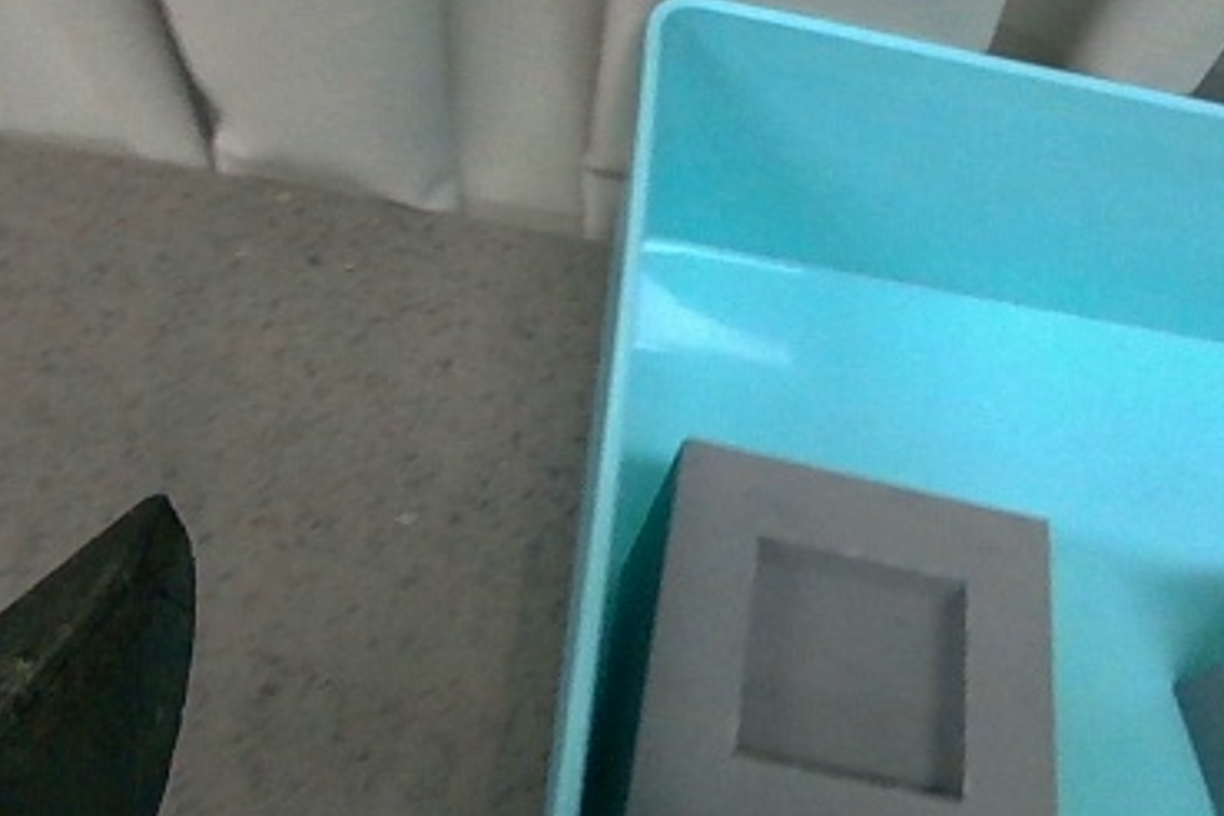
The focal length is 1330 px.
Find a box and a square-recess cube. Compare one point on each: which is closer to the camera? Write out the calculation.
Box: pixel (1119, 313), depth ≈ 45.4 cm
Square-recess cube: pixel (840, 754), depth ≈ 27.8 cm
Comparison: 27.8 < 45.4
Closer: square-recess cube
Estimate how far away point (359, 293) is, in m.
0.415
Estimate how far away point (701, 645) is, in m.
0.280
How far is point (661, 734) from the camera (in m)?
0.266
